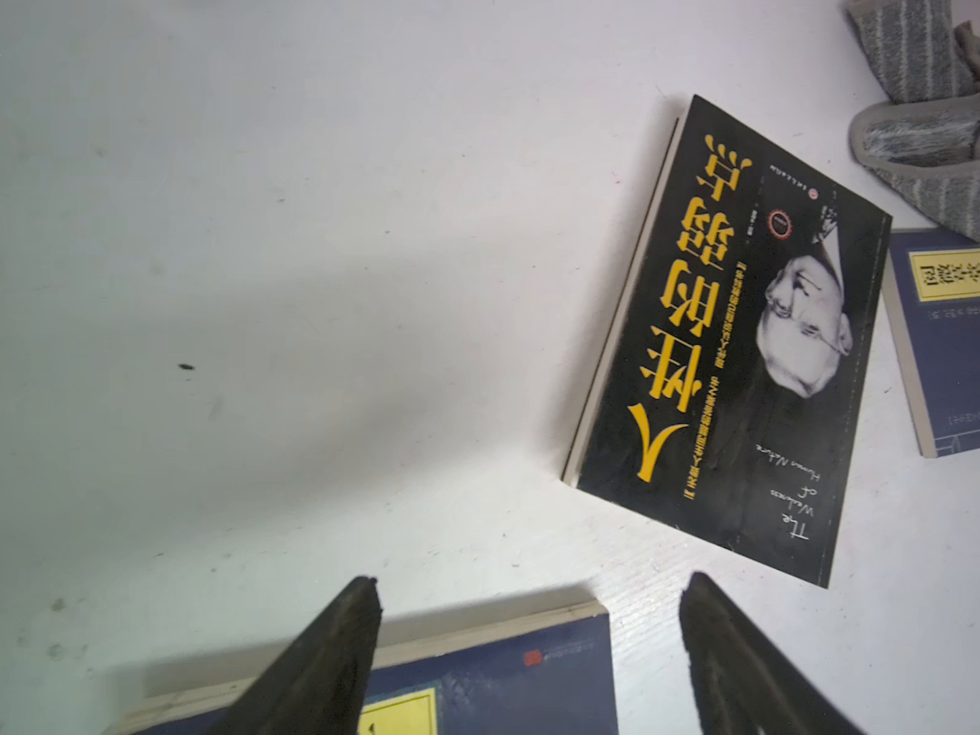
<question>Length of the black book near <735, 344>?</question>
<answer>I'd say 210 millimeters.</answer>
<question>What's the distance to the black book near <735, 344> from the camera position?</question>
<answer>It's 214 millimeters away.</answer>
